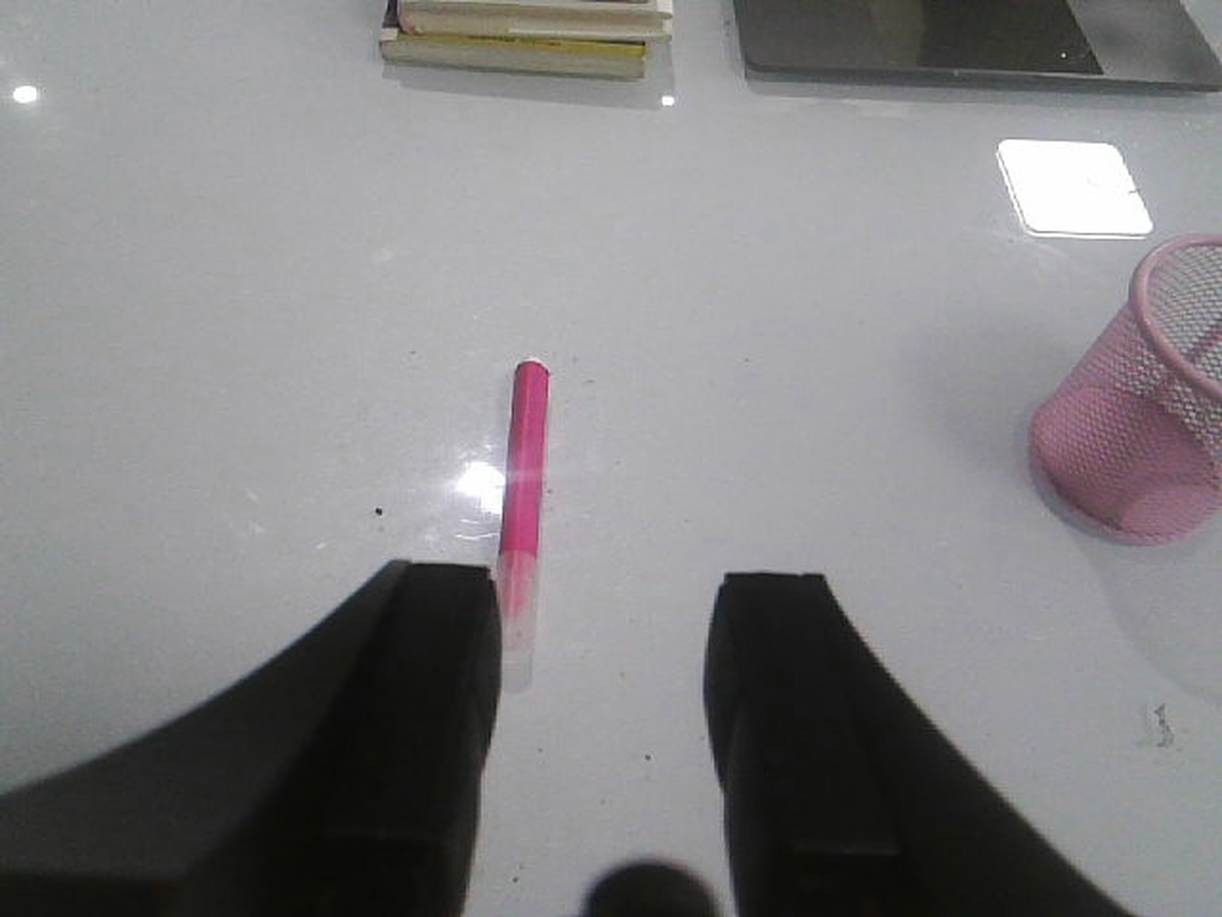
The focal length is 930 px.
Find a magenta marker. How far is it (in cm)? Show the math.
Location: (527, 425)
Edge pixels: (511, 686), (529, 360)
Span in the image = √((529 − 511)² + (686 − 360)²) = 326 px
True span ≈ 13.9 cm
Distance from the camera = focal length × true span ÷ span in the image = 930 × 13.9 ÷ 326 = 39.7 cm
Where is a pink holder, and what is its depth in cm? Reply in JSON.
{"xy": [1127, 440], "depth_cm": 36.0}
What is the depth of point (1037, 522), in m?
0.398
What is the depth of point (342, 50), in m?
0.548
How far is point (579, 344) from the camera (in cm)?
43.5
